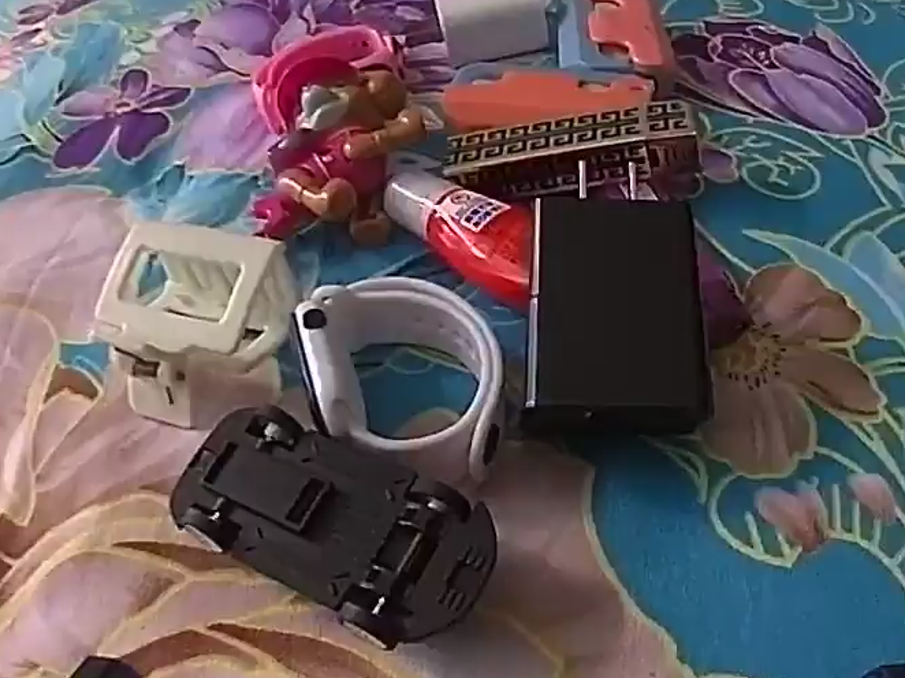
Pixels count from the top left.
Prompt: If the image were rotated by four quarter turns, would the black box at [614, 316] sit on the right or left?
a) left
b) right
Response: b)

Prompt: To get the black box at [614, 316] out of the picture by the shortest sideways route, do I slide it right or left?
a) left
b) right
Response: b)

